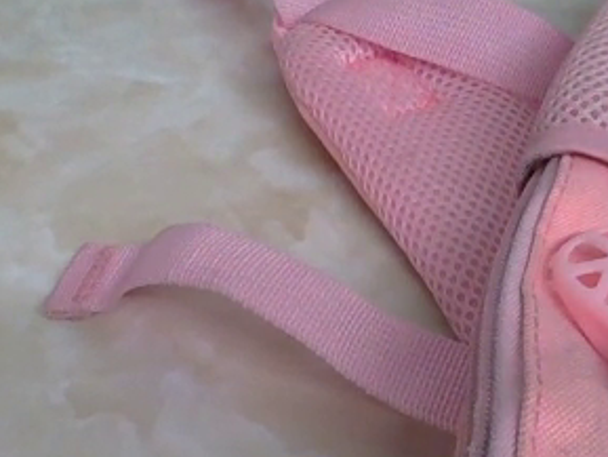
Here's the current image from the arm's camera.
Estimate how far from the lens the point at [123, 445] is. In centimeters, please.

17.5 centimeters

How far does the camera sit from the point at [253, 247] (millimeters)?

200 millimeters

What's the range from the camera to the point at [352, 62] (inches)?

10.3 inches

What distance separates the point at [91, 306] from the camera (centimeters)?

20.5 centimeters

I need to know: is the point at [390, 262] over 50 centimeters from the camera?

no

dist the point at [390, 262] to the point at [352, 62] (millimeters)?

70 millimeters

